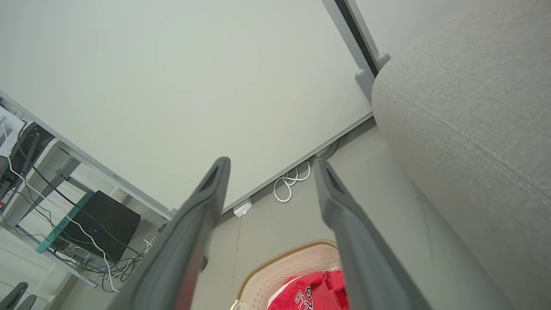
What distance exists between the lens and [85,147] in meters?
0.760

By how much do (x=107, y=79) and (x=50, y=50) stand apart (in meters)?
0.172

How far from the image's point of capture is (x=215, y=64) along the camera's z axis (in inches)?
25.38

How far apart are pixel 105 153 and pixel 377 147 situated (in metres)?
1.006

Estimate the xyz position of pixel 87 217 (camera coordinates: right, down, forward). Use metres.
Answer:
(-1.462, 0.504, 1.591)

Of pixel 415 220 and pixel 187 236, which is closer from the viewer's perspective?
pixel 187 236

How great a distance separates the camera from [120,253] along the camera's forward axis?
1.662m

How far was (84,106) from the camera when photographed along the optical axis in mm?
681

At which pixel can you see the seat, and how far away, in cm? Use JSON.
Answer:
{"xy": [474, 120], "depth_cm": 21.2}

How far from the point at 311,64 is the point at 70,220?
188.3 cm

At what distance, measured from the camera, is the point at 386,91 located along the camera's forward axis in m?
0.372

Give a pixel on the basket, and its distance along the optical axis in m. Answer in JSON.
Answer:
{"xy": [283, 269], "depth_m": 0.507}

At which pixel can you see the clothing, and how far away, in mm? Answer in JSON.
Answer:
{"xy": [319, 292], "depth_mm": 399}

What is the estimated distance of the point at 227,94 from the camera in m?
0.696

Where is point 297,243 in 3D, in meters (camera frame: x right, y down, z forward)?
(0.078, 0.295, 0.686)

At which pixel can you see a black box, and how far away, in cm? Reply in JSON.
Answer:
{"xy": [103, 224], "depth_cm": 171.8}

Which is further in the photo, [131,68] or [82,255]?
[82,255]

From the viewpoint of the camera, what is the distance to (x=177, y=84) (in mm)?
667

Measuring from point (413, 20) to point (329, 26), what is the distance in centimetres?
25.8

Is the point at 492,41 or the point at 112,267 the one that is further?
the point at 112,267

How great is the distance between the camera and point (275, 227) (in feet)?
2.621
